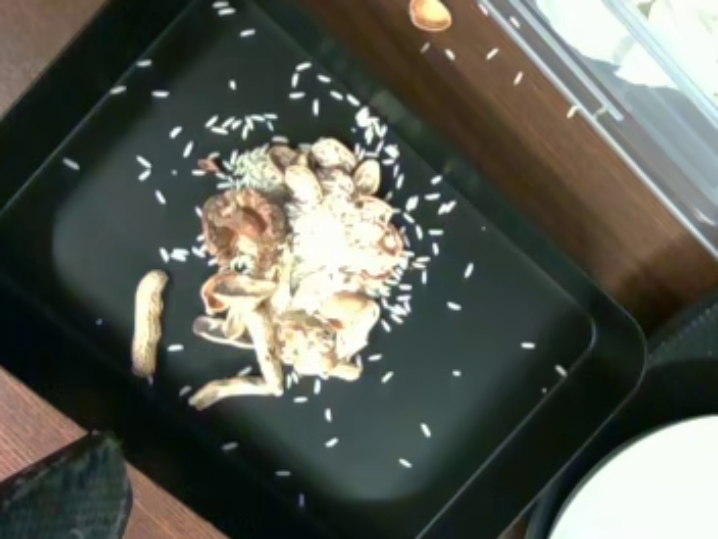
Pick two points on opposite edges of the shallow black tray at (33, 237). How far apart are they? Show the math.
True size ≈ 27.4 cm
Opposite edges: (36, 86), (506, 524)
Size in the image = √((506 − 36)² + (524 − 86)²) = 642 px
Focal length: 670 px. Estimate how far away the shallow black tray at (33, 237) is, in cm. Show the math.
Depth = focal length × true size ÷ size in the image = 670 × 27.4 ÷ 642 = 28.6 cm
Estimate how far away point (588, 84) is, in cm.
31.7
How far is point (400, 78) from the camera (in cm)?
31.2
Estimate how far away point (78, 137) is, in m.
0.29
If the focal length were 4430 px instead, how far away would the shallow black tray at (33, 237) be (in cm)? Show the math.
Depth = focal length × true size ÷ size in the image = 4430 × 27.4 ÷ 642 = 189.1 cm
